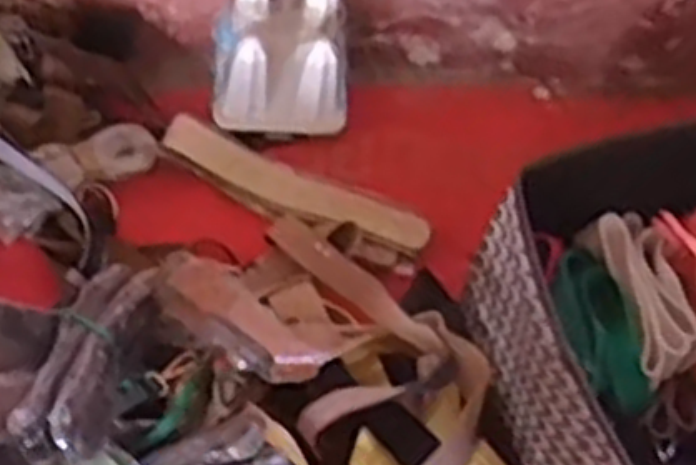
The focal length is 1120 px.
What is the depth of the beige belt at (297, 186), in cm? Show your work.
Endpoints: (163, 136), (422, 250)
Actual span ≈ 25.8 cm
Span in the image = √((422 - 163)² + (250 - 136)²) = 283 px
Depth = focal length · actual span / span in the image = 1120 · 25.8 / 283 = 102.1 cm
